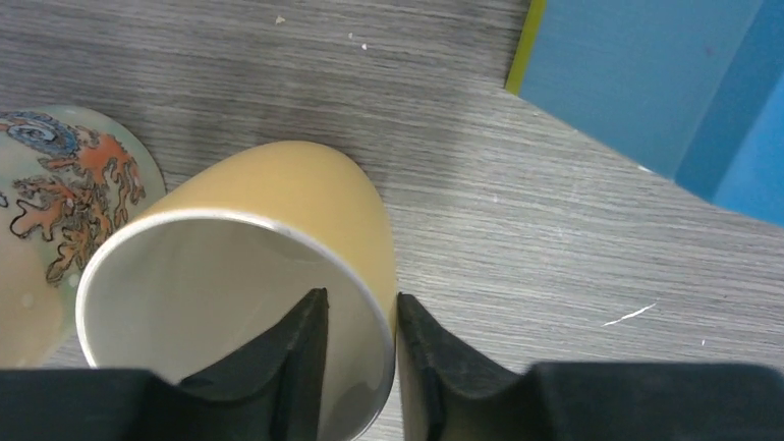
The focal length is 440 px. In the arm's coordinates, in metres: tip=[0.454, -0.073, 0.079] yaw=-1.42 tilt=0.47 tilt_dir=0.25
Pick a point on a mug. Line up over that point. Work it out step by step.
Mug: pixel (48, 175)
Going straight down, the gripper lands at: (368, 234)
Error right in the picture ≈ -0.098 m
Error up in the picture ≈ 0.043 m
Picture right, in the arm's axes = (cos(yaw), sin(yaw)) = (cos(-1.42), sin(-1.42)) = (0.150, -0.989)
Picture up, in the arm's axes = (-sin(yaw), cos(yaw)) = (0.989, 0.150)
Move = error right × picture right + error up × picture up = -0.098 × (0.150, -0.989) + 0.043 × (0.989, 0.150) = (0.028, 0.103) m
Goal = tip + move = (0.454, -0.073) + (0.028, 0.103) = (0.482, 0.030) m
Distance to move = √(0.028² + 0.103²) = 0.107 m
Lined up to begin with (within 0.02 m)? 0.107 ≥ 0.02, so no
